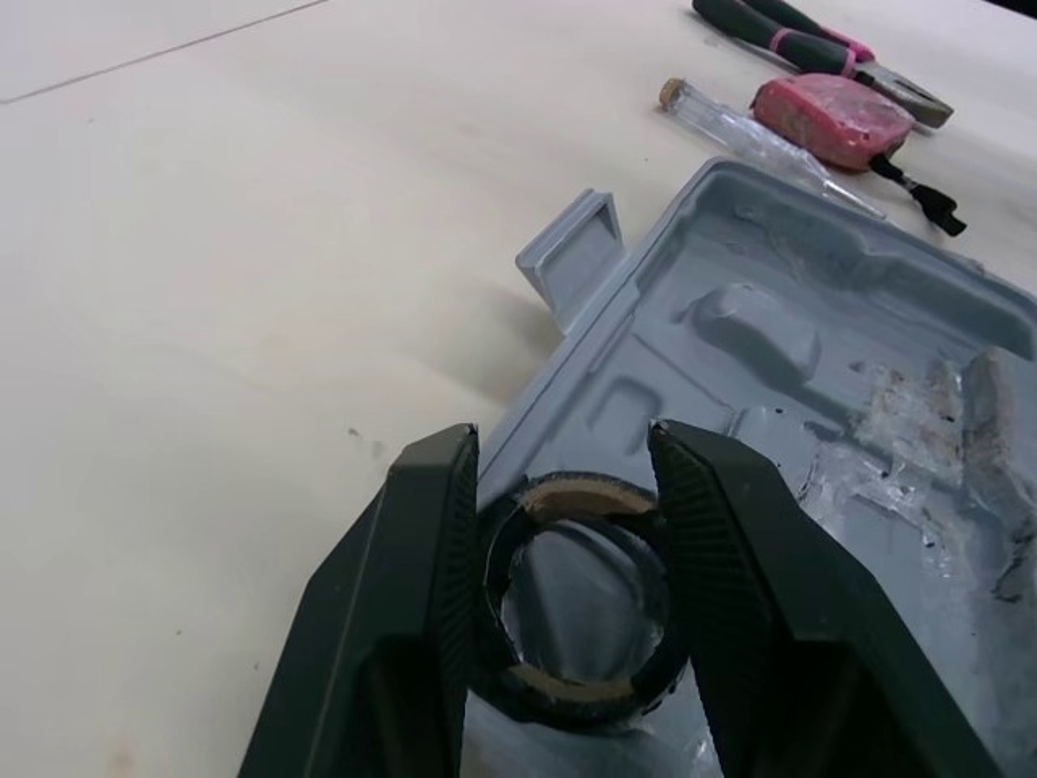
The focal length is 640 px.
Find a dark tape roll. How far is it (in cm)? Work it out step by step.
Position in the image: (613, 509)
Edge pixels: (577, 730), (587, 474)
Span in pixels = √((587 − 577)² + (730 − 474)²) = 256 px
True span ≈ 4.2 cm
Distance from the camera = focal length × true span / span in pixels = 640 × 4.2 / 256 = 10.5 cm
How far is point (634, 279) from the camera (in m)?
0.166
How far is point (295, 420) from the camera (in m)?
0.133
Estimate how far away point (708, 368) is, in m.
0.160
